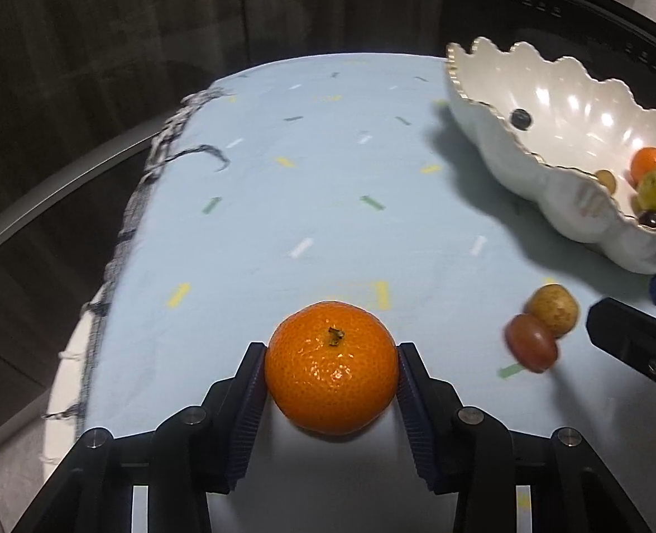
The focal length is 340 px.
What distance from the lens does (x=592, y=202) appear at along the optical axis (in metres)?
0.12

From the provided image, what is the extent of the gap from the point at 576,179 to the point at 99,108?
460 millimetres

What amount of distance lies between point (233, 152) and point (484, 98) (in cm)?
21.6

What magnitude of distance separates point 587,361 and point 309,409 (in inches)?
5.54

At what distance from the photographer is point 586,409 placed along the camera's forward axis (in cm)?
11.6

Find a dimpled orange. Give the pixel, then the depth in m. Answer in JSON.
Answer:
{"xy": [333, 376], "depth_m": 0.095}

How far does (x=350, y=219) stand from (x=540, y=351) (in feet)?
0.40

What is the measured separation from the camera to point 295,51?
452 mm

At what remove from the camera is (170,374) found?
0.429 ft

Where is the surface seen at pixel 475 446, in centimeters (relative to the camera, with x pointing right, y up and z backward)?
(3.3, -4.1, -6.5)

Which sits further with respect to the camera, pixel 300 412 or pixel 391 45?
pixel 391 45

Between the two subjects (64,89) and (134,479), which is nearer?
(134,479)

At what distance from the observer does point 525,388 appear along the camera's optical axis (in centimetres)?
12.7

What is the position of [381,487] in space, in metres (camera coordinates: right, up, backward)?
(0.020, -0.081, -0.106)

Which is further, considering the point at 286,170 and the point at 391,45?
the point at 391,45

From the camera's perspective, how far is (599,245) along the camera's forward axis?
0.500 ft

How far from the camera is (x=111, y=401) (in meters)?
0.12

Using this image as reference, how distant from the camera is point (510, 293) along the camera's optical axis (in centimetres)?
15.8
